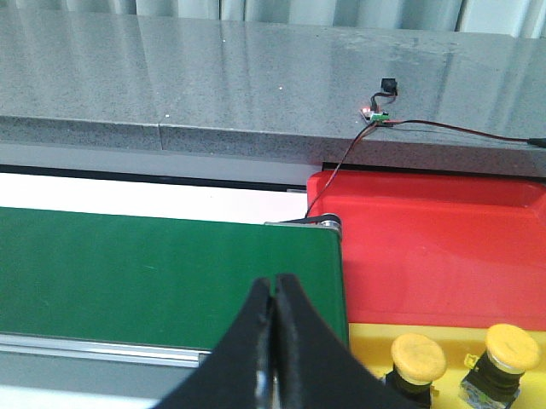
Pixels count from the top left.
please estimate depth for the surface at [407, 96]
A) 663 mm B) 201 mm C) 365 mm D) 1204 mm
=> A)
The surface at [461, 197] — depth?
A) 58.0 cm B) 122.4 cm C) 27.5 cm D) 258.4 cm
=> A)
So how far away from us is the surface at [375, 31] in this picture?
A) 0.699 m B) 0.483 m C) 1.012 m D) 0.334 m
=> C)
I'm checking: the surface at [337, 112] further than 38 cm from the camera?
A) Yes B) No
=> A)
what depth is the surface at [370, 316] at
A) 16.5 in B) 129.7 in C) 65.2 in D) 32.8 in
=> A)
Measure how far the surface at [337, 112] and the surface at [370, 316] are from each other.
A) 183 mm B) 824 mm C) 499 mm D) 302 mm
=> D)
